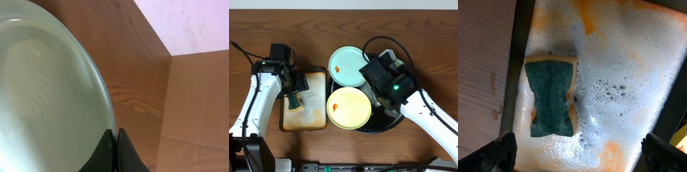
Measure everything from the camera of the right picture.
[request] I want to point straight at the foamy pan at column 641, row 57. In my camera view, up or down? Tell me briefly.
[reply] Up, as the camera sees it.
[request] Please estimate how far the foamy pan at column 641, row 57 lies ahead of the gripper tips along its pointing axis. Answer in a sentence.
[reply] The foamy pan at column 641, row 57 is 10.6cm ahead.
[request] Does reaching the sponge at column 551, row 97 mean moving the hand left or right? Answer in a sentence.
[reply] The answer is left.
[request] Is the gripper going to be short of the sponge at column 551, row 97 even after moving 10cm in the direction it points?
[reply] no
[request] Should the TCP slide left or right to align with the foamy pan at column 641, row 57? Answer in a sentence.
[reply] Pretty sure it's right.
